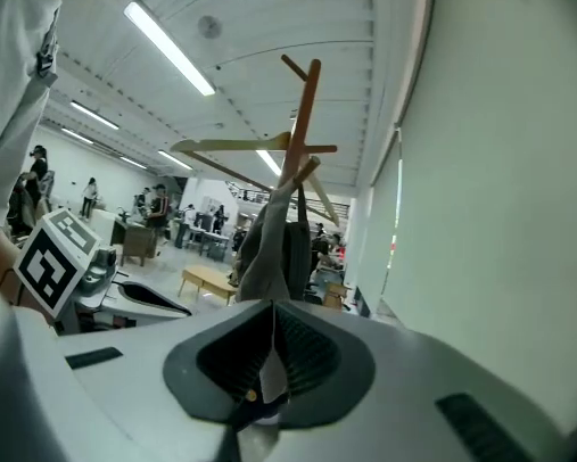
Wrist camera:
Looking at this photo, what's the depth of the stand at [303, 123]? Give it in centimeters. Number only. 33.5
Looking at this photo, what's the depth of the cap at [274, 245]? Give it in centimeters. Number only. 20.0
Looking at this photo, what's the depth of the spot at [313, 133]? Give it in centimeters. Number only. 247.5
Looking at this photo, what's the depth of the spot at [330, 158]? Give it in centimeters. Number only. 311.4
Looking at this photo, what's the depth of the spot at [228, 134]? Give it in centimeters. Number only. 296.0
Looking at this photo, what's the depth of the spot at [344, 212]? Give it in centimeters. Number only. 439.8
